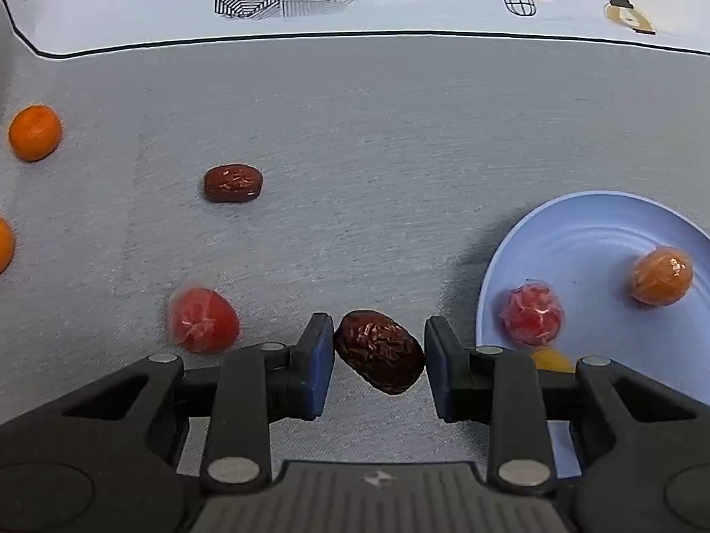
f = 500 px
A bar sliding in from the right side of the image would reach which one last, the wrapped red fruit seen at (202, 319) or the wrapped orange fruit seen at (660, 276)?
[1] the wrapped red fruit
[2] the wrapped orange fruit
Answer: 1
If the image is split into two equal columns numbered 0 and 1 from the left, which holds the wrapped orange fruit seen at (660, 276), column 0 or column 1?
[1] column 1
[2] column 0
Answer: 1
If a sheet slid horizontally across the camera's lens and covered the wrapped red fruit seen at (202, 319) before the dark red date, which side did it come in from, left or right?
[1] right
[2] left
Answer: 2
